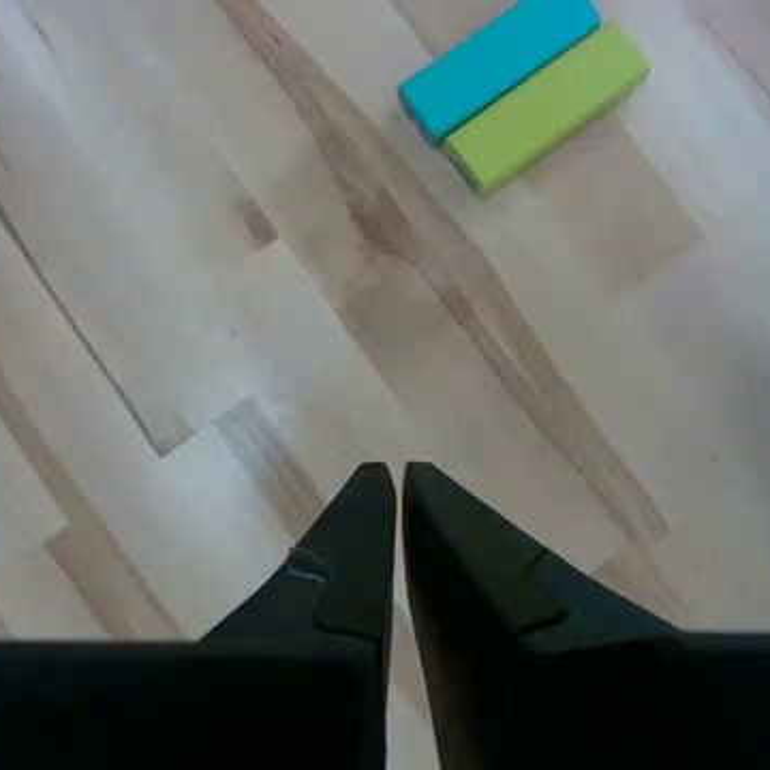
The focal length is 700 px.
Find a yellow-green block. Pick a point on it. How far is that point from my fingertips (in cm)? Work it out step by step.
Where the fingertips would meet: at (410, 498), depth ≈ 10.9 cm
Yellow-green block: at (576, 86), depth ≈ 25.2 cm
Forward = object depth − fingertip depth = 25.2 − 10.9 = 14.3 cm
Right of the fingertips ≈ 7.5 cm
Down from the fingertips ≈ -12.5 cm
Straight-line distance = √(forward² + right² + down²) = √(14.3² + 7.5² + (-12.5)²) = 20.4 cm
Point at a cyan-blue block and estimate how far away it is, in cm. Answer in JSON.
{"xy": [548, 35], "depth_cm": 25.4}
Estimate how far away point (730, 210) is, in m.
0.262
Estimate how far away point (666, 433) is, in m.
0.261
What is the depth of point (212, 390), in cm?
26.9
